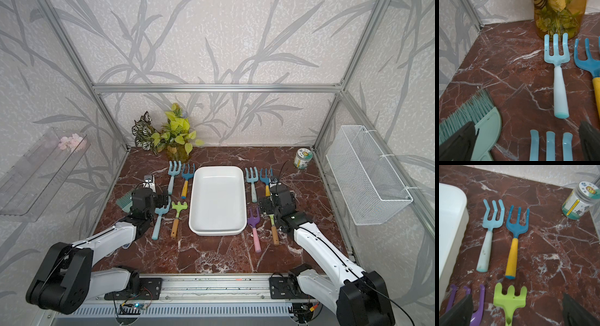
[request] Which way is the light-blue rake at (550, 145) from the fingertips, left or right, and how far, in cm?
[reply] Right by 4.0 cm
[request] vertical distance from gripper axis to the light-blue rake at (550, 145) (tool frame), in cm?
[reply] Down by 9.9 cm
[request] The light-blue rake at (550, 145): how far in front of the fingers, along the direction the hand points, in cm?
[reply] About 3.7 cm
